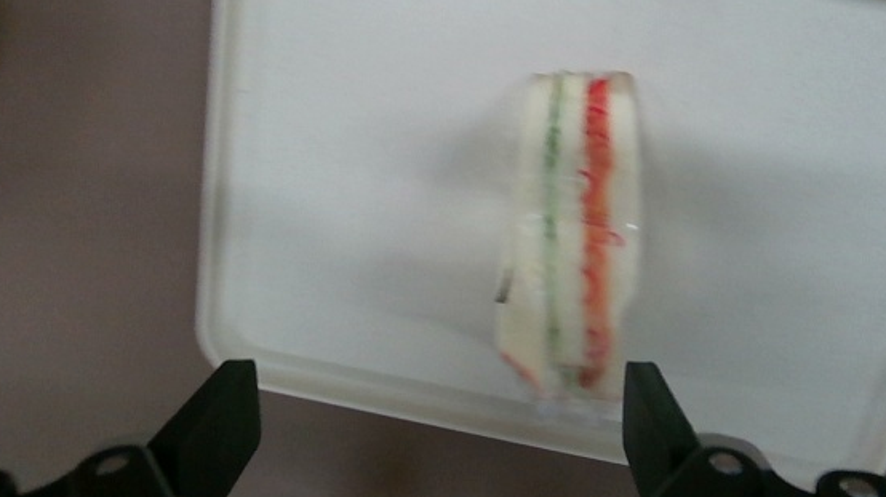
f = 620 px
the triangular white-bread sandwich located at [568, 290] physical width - 51 mm.
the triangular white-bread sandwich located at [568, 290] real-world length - 145 mm.
